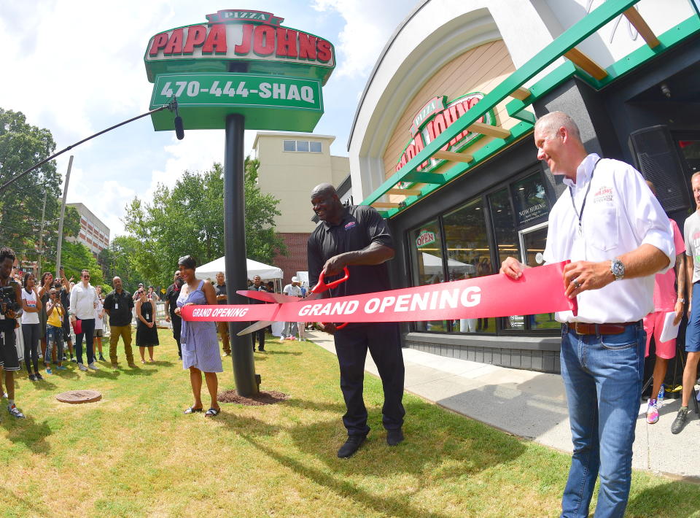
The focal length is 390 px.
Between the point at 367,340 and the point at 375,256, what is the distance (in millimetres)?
825

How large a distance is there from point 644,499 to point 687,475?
48 cm

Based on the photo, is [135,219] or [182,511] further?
[135,219]

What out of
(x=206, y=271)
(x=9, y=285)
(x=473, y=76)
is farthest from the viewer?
(x=206, y=271)

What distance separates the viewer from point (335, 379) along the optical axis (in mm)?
6508

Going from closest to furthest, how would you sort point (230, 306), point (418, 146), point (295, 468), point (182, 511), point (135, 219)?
1. point (182, 511)
2. point (295, 468)
3. point (230, 306)
4. point (418, 146)
5. point (135, 219)

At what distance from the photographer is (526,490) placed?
8.36 ft

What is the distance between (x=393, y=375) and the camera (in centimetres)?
348

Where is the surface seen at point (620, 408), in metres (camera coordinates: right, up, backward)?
(1.15, -0.63, -1.65)

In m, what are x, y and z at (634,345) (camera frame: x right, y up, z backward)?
(1.22, -0.37, -1.66)

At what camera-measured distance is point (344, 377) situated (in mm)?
3484

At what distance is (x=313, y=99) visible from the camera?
626 centimetres

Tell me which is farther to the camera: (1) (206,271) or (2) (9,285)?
(1) (206,271)

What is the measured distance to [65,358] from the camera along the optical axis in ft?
31.4

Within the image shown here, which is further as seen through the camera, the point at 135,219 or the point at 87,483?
the point at 135,219

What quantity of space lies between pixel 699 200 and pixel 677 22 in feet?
6.94

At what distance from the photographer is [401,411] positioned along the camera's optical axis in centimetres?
355

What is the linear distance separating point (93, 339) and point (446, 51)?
31.2 ft

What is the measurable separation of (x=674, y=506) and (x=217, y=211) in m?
26.2

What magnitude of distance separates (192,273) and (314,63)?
394 centimetres

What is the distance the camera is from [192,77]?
572 centimetres

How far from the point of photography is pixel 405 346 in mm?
9891

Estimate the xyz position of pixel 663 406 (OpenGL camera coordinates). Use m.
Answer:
(3.03, -1.42, -3.76)
